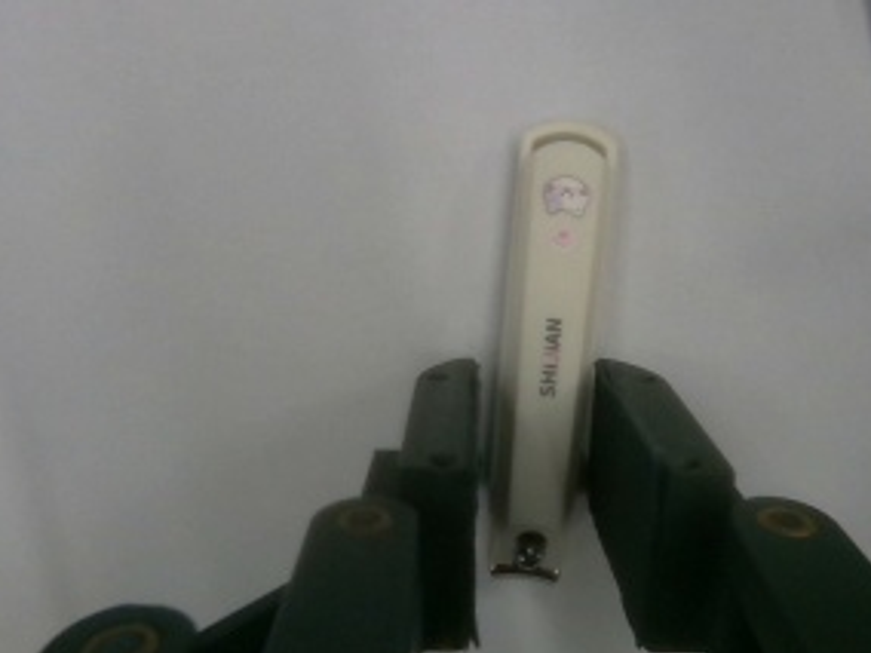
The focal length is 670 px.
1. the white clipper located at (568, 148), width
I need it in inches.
0.5 inches
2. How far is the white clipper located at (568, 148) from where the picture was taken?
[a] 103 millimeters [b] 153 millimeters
[a]
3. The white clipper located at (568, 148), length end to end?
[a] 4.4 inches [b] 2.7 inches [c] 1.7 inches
[b]
